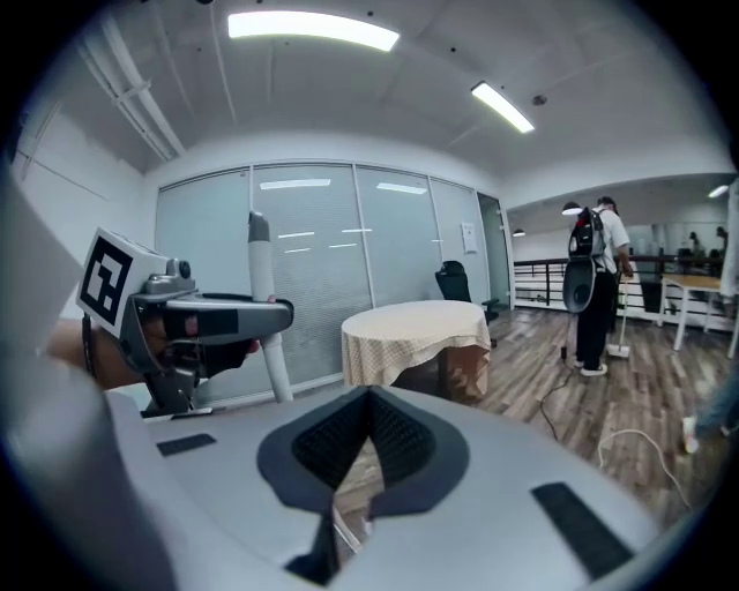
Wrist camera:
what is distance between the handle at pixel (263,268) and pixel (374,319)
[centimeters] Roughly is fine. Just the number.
115
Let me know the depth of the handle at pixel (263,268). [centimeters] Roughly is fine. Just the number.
14
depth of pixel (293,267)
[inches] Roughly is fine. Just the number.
62
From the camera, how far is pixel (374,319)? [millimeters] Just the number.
1272
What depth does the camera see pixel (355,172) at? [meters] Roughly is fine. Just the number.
1.71
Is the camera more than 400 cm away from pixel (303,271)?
No.
